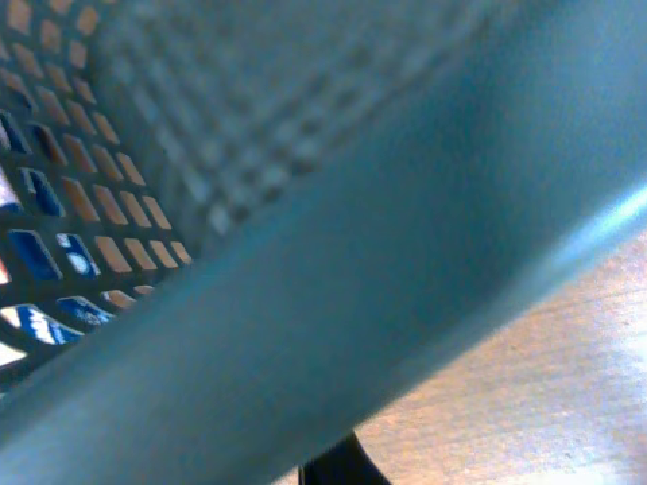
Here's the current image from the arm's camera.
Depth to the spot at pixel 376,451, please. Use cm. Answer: That's 29.3 cm.
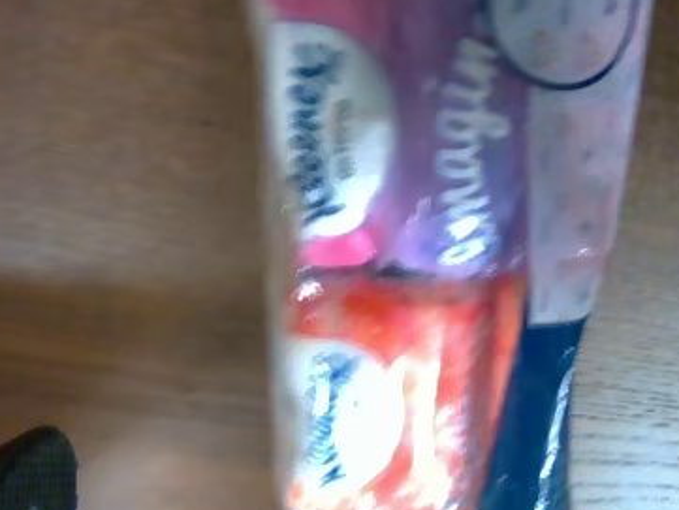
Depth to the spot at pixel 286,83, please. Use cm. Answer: That's 10.1 cm.
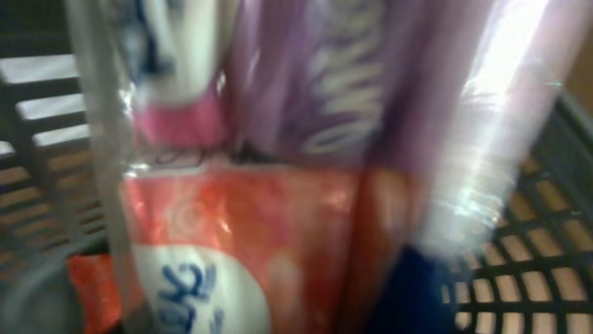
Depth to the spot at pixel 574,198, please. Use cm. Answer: That's 22.4 cm.
